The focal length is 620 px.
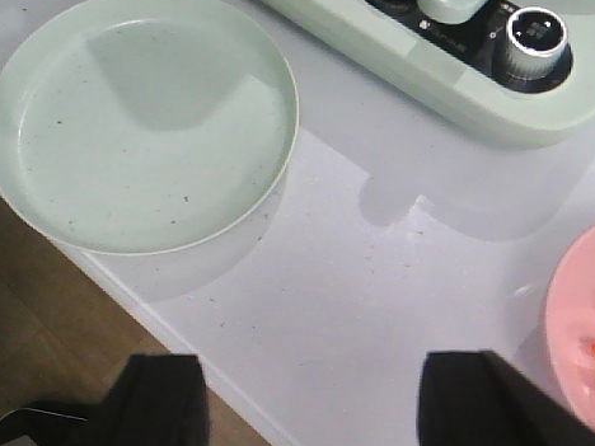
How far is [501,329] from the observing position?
1.144 ft

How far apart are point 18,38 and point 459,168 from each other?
302mm

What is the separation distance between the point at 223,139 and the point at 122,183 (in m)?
0.066

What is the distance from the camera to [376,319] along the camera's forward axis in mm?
349

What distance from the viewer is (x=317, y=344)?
34.3 centimetres

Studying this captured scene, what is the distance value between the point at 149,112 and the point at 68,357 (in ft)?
2.832

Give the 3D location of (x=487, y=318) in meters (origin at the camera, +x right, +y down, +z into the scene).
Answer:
(0.106, 0.053, 0.351)

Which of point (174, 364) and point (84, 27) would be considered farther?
point (84, 27)

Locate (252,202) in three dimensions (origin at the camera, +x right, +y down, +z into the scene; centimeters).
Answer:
(-2.6, -1.2, 36.3)

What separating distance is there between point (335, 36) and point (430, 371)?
30.4 cm

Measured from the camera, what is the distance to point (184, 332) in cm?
34.4

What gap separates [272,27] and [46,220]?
0.631 ft

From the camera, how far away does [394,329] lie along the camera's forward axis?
0.348 meters

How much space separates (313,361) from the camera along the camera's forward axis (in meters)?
0.340

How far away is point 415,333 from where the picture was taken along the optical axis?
1.138ft

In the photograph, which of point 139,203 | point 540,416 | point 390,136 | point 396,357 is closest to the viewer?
point 540,416

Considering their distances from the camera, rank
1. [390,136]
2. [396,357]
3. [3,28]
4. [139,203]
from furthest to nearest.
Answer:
[3,28], [390,136], [139,203], [396,357]

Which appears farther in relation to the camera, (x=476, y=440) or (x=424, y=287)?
(x=424, y=287)

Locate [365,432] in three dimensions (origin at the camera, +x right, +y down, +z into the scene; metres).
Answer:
(0.036, 0.110, 0.327)

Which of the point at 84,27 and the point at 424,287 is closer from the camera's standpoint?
the point at 424,287

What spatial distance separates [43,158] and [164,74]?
91 millimetres

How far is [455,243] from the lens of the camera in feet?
1.207

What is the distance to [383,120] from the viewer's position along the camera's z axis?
1.305ft
